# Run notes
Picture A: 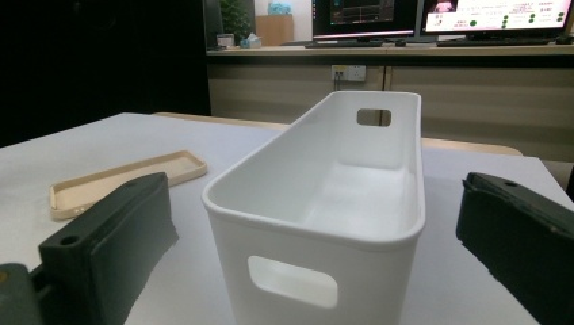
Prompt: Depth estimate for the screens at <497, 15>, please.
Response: 1.408 meters.

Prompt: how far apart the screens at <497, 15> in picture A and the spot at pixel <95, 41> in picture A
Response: 1.960 meters.

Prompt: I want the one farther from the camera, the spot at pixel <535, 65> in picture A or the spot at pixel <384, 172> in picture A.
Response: The spot at pixel <535, 65> in picture A.

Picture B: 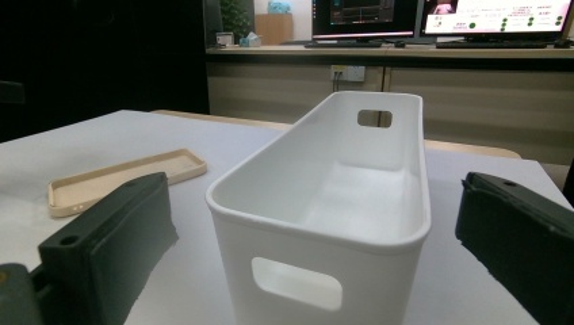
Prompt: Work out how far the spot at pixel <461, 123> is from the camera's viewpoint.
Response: 1.407 meters.

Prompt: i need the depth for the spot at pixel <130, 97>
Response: 1.614 meters.

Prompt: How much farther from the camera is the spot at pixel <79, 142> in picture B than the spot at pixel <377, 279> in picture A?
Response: 0.391 meters.

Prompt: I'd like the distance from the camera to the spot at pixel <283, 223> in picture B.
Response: 0.115 meters.

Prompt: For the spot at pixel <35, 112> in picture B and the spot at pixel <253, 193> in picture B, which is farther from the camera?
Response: The spot at pixel <35, 112> in picture B.

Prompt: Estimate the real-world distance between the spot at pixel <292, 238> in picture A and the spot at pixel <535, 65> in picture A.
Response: 1.166 meters.

